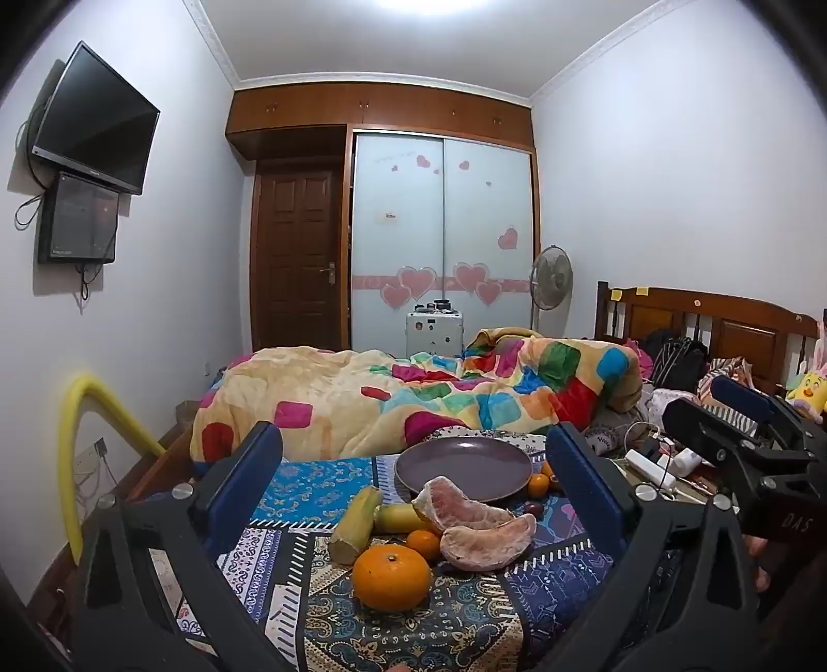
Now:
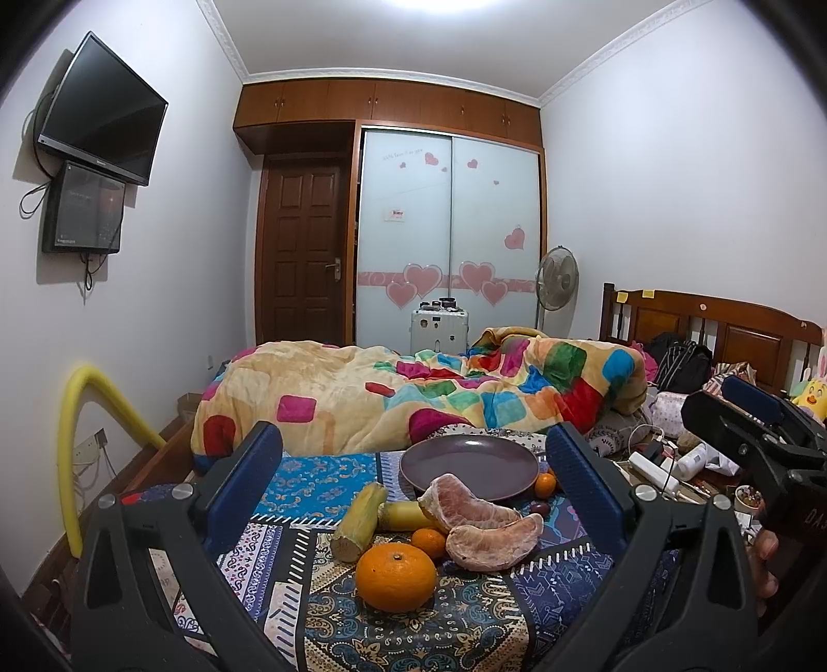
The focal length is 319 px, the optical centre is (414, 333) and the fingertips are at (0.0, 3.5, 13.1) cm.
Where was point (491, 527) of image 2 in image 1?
[485, 528]
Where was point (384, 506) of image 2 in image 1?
[380, 509]
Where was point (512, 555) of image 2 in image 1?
[506, 555]
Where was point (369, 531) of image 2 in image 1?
[365, 534]
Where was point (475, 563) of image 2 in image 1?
[469, 563]
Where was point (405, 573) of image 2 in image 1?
[400, 573]
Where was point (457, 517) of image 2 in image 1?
[451, 519]
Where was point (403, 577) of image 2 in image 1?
[397, 577]
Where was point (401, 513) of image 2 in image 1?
[396, 515]
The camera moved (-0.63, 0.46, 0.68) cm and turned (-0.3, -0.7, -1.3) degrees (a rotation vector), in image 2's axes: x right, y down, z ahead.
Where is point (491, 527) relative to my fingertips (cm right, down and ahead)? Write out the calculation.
Same point in image 1: (485, 528)
Lens distortion: too large to triangulate
Depth: about 26.5 cm
Right of the camera: about 7.6 cm
Down from the camera: about 19.2 cm
Offset = (right, down, depth) - fingertips = (7.6, 19.2, 26.5) - (0.0, 3.5, 13.1) = (7.6, 15.7, 13.4) cm
Between the fingers? no
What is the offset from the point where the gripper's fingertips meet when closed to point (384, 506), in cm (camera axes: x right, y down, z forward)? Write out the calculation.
Same point in image 1: (380, 509)
Lens distortion: too large to triangulate
Depth: about 30.8 cm
Right of the camera: about -3.2 cm
Down from the camera: about 18.9 cm
Offset = (right, down, depth) - fingertips = (-3.2, 18.9, 30.8) - (0.0, 3.5, 13.1) = (-3.2, 15.4, 17.7) cm
Between the fingers? no
